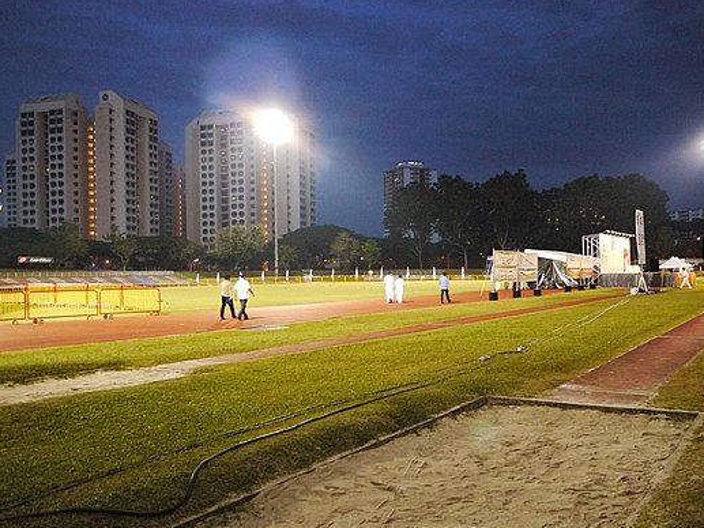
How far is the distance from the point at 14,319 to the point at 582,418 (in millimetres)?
21002

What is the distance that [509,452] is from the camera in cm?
687

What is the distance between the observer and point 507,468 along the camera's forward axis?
6.33 m

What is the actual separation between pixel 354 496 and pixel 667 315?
2103 centimetres

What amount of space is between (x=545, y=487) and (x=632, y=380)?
18.6 ft

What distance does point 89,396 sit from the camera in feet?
30.5

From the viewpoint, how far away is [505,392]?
9780 mm

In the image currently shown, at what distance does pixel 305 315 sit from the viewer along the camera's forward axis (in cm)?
2600

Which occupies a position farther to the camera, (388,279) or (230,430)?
(388,279)

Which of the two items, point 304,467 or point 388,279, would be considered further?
point 388,279

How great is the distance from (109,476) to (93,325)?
17.4 metres

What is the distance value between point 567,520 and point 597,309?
23.0m

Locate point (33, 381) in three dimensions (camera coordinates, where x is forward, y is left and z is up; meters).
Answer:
(10.79, 5.06, -1.88)

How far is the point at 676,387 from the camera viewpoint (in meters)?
9.88

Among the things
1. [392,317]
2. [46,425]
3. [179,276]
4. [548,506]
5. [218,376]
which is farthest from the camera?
[179,276]

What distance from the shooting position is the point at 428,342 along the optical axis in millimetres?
15722

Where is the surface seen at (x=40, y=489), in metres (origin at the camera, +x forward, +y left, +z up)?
(5.55, 2.56, -1.85)

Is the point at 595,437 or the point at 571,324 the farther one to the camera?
the point at 571,324

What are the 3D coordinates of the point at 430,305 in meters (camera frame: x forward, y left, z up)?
(32.22, -3.83, -2.02)

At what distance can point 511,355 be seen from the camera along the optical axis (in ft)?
43.8

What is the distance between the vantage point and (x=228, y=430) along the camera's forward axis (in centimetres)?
744

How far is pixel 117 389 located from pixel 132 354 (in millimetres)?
4467

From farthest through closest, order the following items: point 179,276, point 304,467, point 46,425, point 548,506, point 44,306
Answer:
point 179,276, point 44,306, point 46,425, point 304,467, point 548,506
